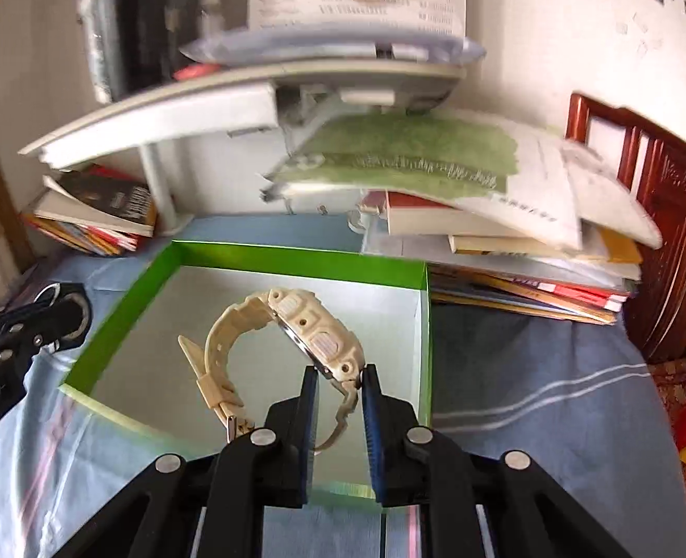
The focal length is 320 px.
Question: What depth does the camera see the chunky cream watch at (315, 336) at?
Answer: roughly 0.11 metres

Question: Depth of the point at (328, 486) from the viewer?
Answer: roughly 0.14 metres

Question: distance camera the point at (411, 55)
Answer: roughly 0.17 metres

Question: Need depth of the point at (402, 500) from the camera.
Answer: roughly 0.06 metres

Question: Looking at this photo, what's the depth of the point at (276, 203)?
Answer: roughly 0.54 metres

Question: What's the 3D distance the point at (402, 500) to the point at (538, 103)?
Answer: roughly 0.54 metres

